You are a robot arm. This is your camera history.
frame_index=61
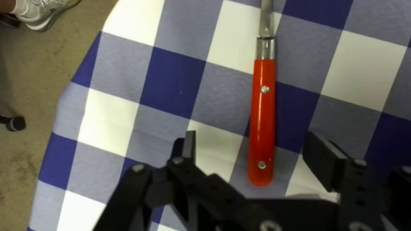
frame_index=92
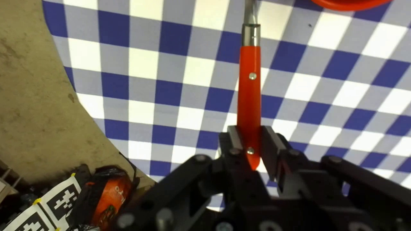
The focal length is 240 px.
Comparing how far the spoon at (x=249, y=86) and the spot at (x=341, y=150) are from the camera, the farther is the spot at (x=341, y=150).
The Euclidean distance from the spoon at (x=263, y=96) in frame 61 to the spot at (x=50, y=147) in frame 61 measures 17.4 cm.
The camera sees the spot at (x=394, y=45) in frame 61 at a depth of 15.0 cm.
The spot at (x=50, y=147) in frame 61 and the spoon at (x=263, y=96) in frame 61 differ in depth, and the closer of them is the spoon at (x=263, y=96) in frame 61.
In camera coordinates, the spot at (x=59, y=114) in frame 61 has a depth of 18.8 cm.
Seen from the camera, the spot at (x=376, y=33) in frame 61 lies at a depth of 15.1 cm.
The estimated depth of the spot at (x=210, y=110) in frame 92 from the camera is 39.1 cm.
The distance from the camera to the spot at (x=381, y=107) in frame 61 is 15.5 cm.
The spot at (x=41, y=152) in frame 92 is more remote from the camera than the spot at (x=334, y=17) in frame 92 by 117.3 cm.
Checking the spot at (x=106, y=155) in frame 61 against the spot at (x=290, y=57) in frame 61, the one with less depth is the spot at (x=290, y=57) in frame 61.
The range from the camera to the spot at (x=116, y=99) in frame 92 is 38.1 cm.
